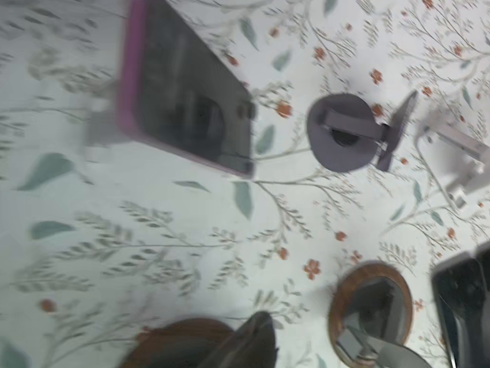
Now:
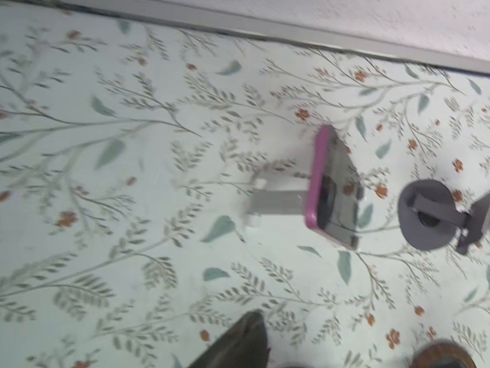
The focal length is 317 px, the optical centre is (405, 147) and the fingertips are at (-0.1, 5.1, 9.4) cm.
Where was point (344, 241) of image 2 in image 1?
[235, 169]
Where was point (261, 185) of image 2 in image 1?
[100, 107]
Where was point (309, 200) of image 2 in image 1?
[123, 96]
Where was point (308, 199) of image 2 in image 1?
[122, 94]
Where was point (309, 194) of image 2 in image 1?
[122, 88]
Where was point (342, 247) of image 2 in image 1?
[235, 177]
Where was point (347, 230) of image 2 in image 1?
[242, 157]
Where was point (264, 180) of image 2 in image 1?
[105, 101]
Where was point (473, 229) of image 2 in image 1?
[391, 140]
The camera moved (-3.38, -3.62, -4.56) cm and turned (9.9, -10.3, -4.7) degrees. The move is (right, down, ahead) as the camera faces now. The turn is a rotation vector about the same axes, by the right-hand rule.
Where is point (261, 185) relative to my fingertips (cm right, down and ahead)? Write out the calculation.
Match in image 1: (100, 107)
Lens distortion: small
With the camera's turn undone = (100, 107) rotated by (-9.9, 10.3, 4.7) degrees = (198, 145)
Parallax in x = 198 - 261 = -63 px
Pixels from centre = 198 - 405 = -207 px
Depth = (focal length · move right - pixels from centre · move ahead) / parallax = (317 · (-3.38) - (-207) · (-4.56)) / (-63) = (-1071.46 - 943.92) / (-63) = -2015.38 / (-63) = 32.0 cm
Right of the camera ≈ -14.4 cm
Down from the camera ≈ 3.5 cm
From the fingertips = (right, down, depth) - fingertips = (-14.4, 3.5, 32.0) - (-0.1, 5.1, 9.4) = (-14.3, -1.6, 22.6) cm
Between the fingers? no
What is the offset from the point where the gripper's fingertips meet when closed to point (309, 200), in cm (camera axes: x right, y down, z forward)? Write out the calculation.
Match in image 1: (123, 96)
Lens distortion: small
With the camera's turn undone = (123, 96) rotated by (-9.9, 10.3, 4.7) degrees = (217, 137)
Parallax in x = 217 - 309 = -92 px
Pixels from centre = 217 - 405 = -188 px
Depth = (focal length · move right - pixels from centre · move ahead) / parallax = (317 · (-3.38) - (-188) · (-4.56)) / (-92) = (-1071.46 - 857.28) / (-92) = -1928.74 / (-92) = 21.0 cm
Right of the camera ≈ -6.3 cm
Down from the camera ≈ 3.3 cm
From the fingertips = (right, down, depth) - fingertips = (-6.3, 3.3, 21.0) - (-0.1, 5.1, 9.4) = (-6.2, -1.8, 11.6) cm
Between the fingers? no
